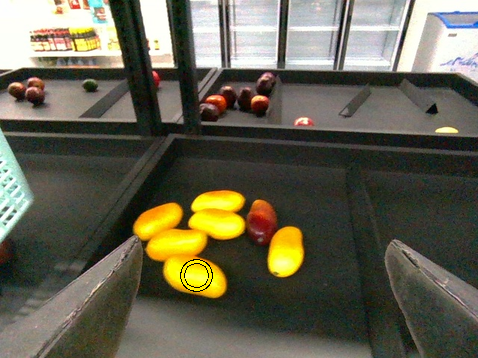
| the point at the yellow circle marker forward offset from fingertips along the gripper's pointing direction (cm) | 29.1 |
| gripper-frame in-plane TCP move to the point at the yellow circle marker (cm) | 8.4 to the left, 33.1 down |
